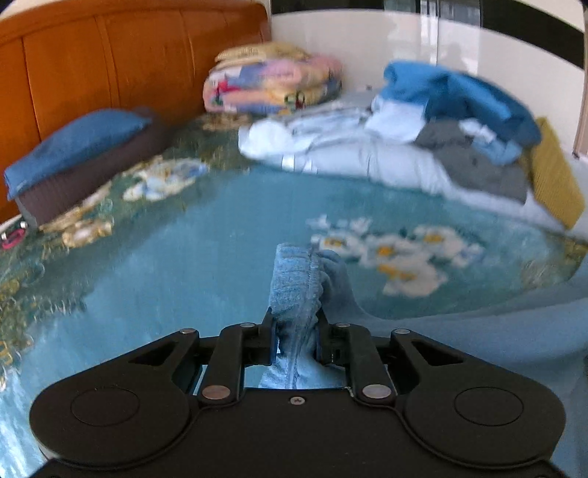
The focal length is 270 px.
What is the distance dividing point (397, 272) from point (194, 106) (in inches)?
40.42

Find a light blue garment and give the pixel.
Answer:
[459, 331]

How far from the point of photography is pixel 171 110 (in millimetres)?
848

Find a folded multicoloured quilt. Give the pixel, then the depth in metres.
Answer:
[272, 81], 0.832 metres

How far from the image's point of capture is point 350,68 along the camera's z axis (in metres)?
1.427

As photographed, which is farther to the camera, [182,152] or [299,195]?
[182,152]

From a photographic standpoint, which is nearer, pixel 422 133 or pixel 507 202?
pixel 507 202

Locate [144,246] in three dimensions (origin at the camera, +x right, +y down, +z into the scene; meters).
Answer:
(-0.213, 0.002, 0.337)

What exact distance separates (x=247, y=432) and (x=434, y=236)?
1.132ft

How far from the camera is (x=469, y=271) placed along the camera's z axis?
277 mm

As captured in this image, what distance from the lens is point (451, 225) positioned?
0.350 metres

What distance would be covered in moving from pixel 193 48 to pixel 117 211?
0.830m

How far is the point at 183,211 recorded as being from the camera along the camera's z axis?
40.7 cm

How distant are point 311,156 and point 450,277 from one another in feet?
0.993

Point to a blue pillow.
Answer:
(77, 143)

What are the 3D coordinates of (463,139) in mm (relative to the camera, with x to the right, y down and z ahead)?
(269, -172, 365)

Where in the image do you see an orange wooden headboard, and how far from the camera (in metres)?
(110,55), 0.538 metres

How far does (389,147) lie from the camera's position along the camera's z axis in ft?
1.408

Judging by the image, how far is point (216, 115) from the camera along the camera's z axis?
36.50 inches

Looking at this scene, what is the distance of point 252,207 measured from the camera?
0.406m

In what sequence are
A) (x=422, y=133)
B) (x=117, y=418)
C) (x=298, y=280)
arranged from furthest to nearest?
(x=422, y=133)
(x=298, y=280)
(x=117, y=418)

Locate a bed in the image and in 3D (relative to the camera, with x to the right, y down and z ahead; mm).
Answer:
(184, 235), at (-157, -13, 354)
